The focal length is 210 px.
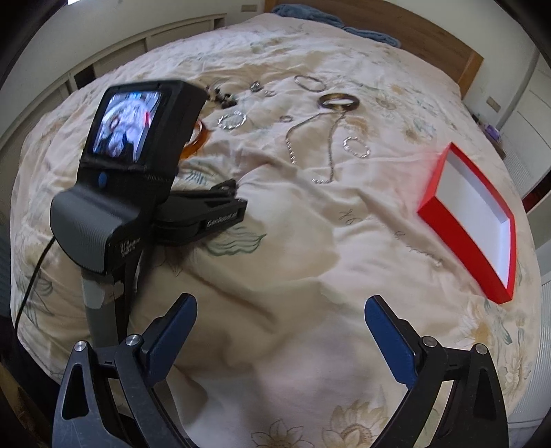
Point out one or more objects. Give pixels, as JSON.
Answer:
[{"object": "open red box", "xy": [472, 220]}]

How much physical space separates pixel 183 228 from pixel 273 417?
0.14 m

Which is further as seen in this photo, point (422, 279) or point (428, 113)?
point (428, 113)

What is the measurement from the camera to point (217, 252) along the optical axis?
0.15m

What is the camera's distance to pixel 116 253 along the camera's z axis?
7.9 cm

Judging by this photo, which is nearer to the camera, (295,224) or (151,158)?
(151,158)

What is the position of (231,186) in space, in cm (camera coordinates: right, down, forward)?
(-5.1, -5.0, 21.3)

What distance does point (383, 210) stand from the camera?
0.679 ft

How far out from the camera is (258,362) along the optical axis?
12.8 centimetres

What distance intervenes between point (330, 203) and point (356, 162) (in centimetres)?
8.9

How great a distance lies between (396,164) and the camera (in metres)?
0.26

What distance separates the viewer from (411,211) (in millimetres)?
225

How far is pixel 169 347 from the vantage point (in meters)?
0.07

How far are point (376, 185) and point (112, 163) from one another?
25.9 centimetres

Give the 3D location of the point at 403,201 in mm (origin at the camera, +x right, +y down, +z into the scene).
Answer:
(152, -42, 230)

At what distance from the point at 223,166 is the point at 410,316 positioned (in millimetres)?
248

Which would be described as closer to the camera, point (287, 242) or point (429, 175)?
point (287, 242)

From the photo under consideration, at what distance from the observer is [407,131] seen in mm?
310
